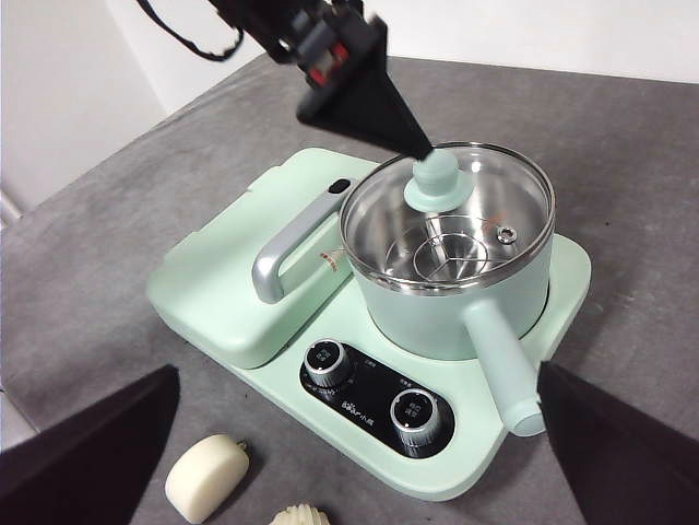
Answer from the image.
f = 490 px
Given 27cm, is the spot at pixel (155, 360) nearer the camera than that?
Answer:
no
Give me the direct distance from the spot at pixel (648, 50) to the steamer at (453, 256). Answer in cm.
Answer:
Just about 49.5cm.
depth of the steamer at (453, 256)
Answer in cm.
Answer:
Maybe 37.3cm.
